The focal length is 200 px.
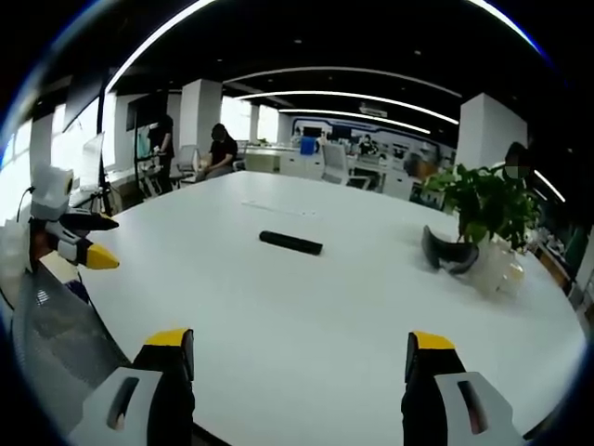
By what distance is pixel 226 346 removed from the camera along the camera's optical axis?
0.212m

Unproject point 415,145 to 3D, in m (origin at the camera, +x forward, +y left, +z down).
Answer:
(4.135, -3.123, -2.507)

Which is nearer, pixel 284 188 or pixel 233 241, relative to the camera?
pixel 233 241

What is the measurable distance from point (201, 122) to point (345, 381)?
396.8 centimetres

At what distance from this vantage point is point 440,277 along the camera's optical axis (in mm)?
371

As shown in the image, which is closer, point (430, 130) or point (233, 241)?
point (233, 241)

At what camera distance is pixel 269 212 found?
0.624 metres

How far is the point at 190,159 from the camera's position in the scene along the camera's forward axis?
2459 millimetres

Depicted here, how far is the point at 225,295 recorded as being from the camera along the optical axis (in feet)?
0.962

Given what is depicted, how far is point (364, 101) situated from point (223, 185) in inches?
198.47

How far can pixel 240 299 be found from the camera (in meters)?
0.289

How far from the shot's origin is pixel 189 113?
2.636 m

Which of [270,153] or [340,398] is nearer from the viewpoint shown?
[340,398]

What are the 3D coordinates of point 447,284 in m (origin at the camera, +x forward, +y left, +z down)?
(0.345, -0.342, 0.105)

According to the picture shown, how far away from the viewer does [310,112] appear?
15.856 ft

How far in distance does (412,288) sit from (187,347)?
386mm

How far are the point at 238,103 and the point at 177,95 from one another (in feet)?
5.327

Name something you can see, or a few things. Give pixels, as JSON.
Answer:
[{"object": "clear container", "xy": [502, 268]}]
